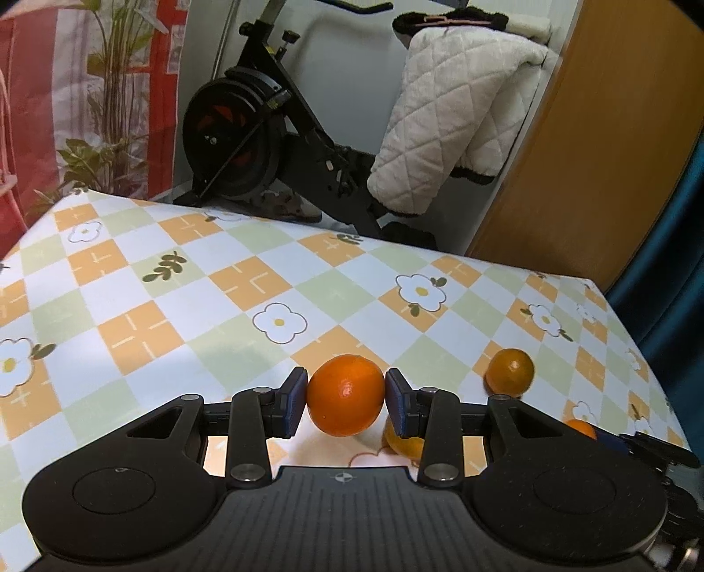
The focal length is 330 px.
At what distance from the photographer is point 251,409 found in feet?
0.300

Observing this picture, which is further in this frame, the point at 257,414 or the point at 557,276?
the point at 557,276

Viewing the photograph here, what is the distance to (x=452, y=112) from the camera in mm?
575

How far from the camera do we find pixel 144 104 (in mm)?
625

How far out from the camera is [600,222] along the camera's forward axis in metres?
0.472

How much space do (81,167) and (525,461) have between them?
0.904m

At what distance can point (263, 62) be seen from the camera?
2.692 feet

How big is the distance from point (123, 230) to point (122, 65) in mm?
592

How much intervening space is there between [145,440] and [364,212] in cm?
100.4

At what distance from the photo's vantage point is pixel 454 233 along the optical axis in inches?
44.89

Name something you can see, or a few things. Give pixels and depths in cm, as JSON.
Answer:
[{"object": "orange", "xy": [346, 395], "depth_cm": 13.4}, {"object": "worktop", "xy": [176, 308], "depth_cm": 24.3}]

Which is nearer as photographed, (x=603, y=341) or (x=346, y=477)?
(x=346, y=477)

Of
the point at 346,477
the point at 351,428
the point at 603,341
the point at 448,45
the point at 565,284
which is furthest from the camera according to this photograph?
the point at 448,45

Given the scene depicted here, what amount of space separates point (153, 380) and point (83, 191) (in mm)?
331

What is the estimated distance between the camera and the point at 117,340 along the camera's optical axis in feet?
0.673

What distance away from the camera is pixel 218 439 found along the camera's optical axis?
6.95 inches

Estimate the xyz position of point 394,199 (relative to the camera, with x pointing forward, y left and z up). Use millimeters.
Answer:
(726, -113, 224)

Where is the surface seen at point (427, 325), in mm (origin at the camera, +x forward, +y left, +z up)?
(306, -78, -26)
